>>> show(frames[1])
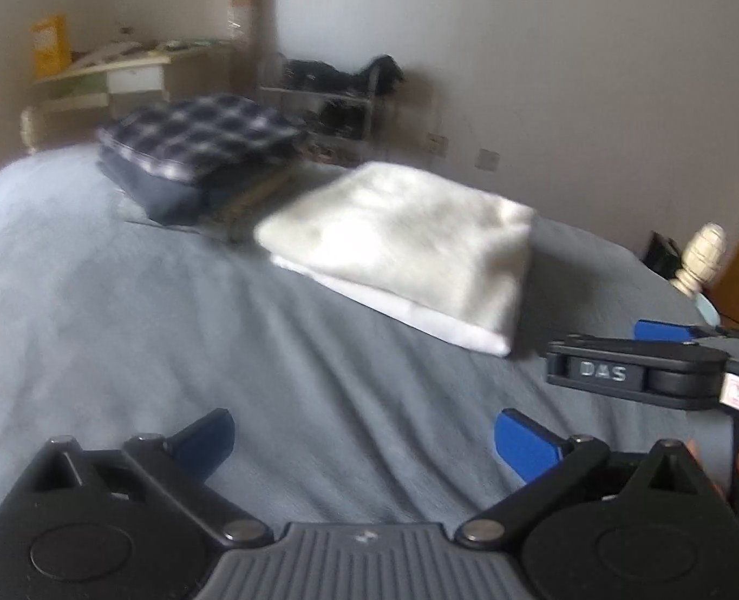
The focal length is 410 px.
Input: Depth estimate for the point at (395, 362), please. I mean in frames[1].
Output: 40 cm
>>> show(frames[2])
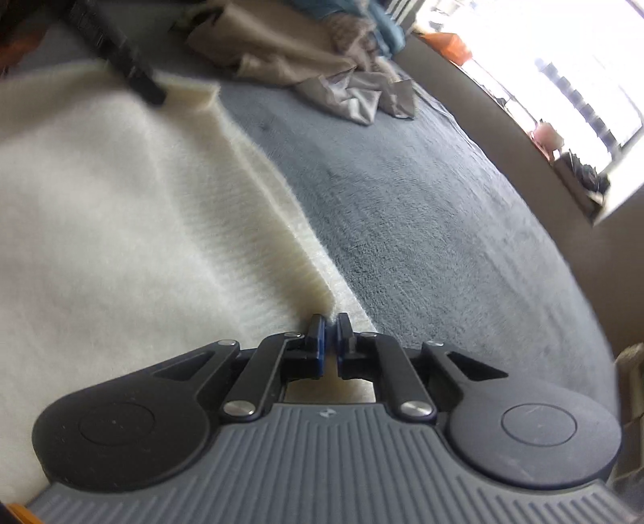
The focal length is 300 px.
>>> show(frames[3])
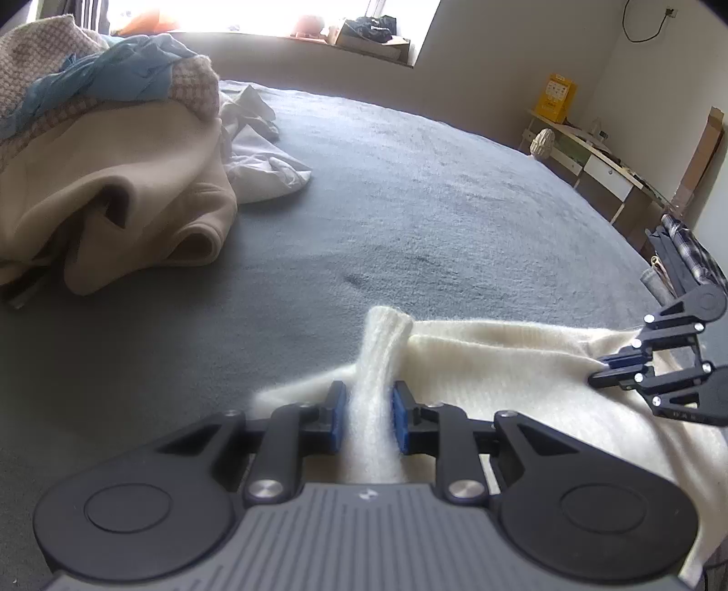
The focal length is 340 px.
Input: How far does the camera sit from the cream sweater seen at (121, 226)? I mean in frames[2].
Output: 12 cm
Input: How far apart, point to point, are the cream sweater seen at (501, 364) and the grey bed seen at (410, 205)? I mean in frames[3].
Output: 24 cm
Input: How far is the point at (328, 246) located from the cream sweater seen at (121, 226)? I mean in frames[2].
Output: 15 cm
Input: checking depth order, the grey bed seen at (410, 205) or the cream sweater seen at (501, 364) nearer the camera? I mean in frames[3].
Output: The cream sweater
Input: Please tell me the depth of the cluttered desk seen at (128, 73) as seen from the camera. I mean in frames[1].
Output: 114 cm
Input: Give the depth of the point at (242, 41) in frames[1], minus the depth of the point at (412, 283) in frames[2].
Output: 116 cm
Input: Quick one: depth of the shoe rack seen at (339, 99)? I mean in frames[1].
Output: 138 cm
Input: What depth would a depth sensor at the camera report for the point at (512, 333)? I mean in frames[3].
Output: 24 cm
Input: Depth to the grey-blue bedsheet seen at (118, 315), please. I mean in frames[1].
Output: 39 cm
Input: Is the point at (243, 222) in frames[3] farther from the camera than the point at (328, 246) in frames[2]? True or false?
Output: True
